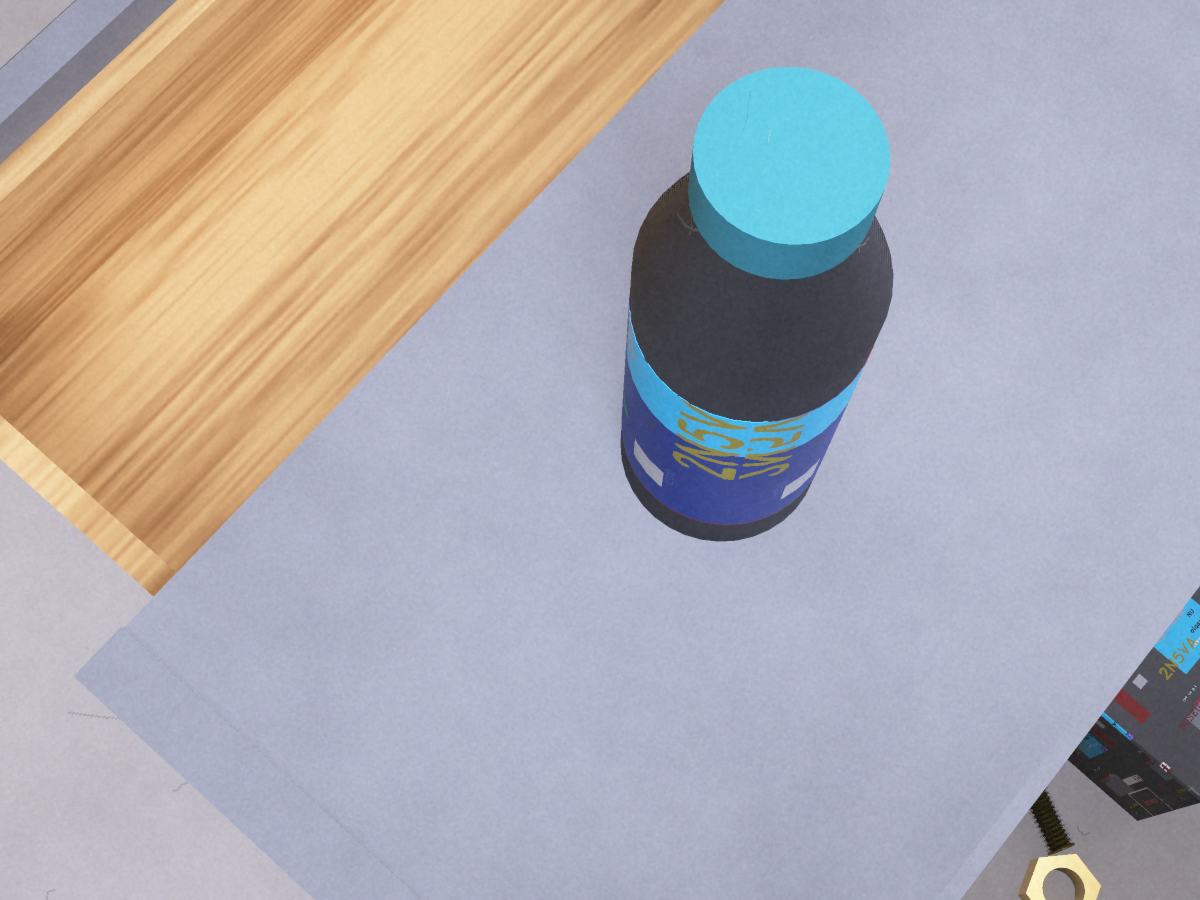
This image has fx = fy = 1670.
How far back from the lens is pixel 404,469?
39.0 centimetres

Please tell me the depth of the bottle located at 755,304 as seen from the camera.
27.1 centimetres

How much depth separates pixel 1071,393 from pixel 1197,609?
22.5 centimetres

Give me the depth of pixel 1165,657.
61.6 centimetres

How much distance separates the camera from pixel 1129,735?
60.7 centimetres

